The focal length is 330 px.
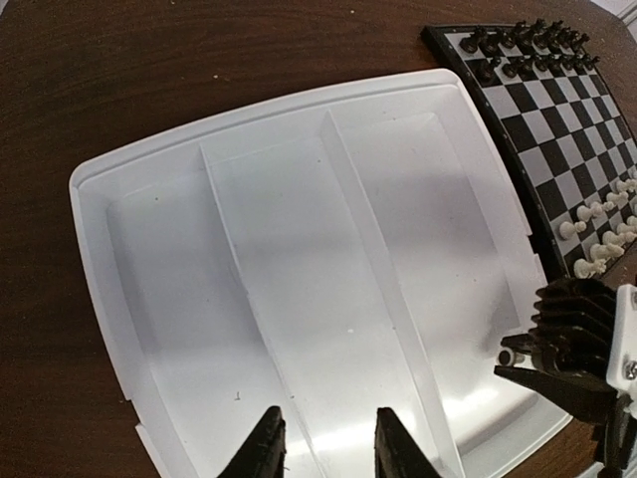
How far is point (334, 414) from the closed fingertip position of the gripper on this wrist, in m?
0.114

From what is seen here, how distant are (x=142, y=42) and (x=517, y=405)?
0.430m

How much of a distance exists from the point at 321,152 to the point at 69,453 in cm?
28.2

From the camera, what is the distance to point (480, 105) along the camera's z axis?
246 millimetres

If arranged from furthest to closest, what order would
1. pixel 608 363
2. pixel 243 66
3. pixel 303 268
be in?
1. pixel 243 66
2. pixel 303 268
3. pixel 608 363

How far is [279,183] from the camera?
8.40 inches

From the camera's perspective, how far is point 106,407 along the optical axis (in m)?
0.171

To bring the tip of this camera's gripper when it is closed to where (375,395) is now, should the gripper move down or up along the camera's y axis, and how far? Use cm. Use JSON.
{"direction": "down", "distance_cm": 4.2}

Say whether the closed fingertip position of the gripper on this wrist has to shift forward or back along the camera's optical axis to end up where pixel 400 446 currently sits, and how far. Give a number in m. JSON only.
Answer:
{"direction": "back", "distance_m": 0.024}

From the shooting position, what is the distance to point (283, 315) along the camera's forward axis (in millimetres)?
200

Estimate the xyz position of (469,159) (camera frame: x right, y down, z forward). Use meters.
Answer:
(0.107, -0.067, 0.231)

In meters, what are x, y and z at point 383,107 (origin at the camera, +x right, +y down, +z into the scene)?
(0.039, -0.098, 0.216)

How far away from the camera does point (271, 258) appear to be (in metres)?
0.205

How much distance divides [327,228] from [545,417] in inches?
8.70

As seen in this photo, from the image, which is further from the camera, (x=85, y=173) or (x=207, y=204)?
(x=207, y=204)

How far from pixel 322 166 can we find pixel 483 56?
20.0cm

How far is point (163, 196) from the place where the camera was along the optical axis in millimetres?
198

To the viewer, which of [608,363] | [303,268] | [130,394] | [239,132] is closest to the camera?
[608,363]

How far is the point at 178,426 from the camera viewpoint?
0.175 m

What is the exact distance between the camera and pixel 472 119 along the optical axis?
211 mm

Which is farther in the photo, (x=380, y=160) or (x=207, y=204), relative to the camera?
(x=380, y=160)

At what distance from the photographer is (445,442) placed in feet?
0.628

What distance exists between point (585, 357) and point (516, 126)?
0.234m

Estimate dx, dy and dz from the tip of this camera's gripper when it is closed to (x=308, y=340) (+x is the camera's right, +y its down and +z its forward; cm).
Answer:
(-1.3, 0.3, 10.7)

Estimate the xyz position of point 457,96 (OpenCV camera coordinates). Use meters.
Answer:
(0.095, -0.111, 0.215)

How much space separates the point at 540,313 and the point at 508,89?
0.807ft

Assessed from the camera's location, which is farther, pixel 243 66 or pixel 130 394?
pixel 243 66
